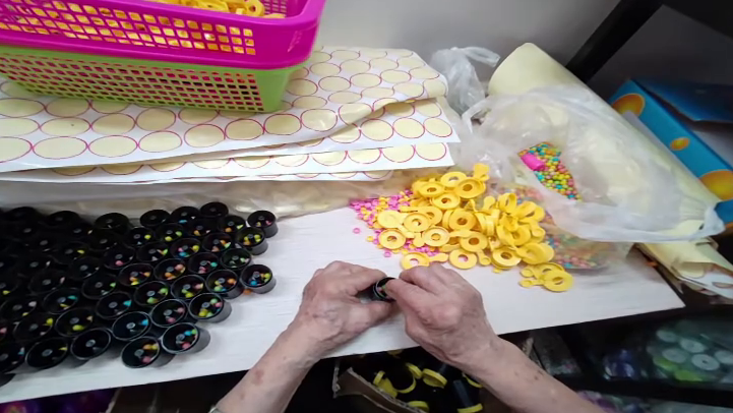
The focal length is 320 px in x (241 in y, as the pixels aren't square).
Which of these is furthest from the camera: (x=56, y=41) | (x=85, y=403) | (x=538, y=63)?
(x=538, y=63)

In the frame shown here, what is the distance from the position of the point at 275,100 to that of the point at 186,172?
144mm

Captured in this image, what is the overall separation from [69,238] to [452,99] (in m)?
0.56

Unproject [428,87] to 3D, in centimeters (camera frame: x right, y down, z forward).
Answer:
(7.9, -20.7, 43.6)

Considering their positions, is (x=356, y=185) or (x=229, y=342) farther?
(x=356, y=185)

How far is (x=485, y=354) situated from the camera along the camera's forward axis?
10.45 inches

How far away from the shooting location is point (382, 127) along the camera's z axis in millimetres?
412

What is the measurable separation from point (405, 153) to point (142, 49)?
29.3cm

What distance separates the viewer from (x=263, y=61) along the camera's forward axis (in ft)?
0.95

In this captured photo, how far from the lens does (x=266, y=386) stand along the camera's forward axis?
25.3 centimetres

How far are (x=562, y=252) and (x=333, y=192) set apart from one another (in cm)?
29.1

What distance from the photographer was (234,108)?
13.95 inches

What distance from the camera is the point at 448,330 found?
10.11 inches

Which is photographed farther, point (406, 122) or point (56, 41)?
point (406, 122)

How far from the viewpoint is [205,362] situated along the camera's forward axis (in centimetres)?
29.7

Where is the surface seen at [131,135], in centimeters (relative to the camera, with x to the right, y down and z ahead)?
(-24.8, -10.0, 32.6)

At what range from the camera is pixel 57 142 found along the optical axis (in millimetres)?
297

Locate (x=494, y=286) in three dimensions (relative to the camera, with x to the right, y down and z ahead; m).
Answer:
(0.147, 0.123, 0.387)

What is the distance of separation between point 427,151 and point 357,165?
0.317 ft

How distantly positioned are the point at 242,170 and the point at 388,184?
7.46 inches

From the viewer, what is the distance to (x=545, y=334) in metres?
0.85

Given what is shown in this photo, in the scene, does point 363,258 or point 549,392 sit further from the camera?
point 363,258

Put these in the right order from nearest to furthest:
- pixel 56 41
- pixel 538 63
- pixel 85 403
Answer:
pixel 56 41 < pixel 85 403 < pixel 538 63
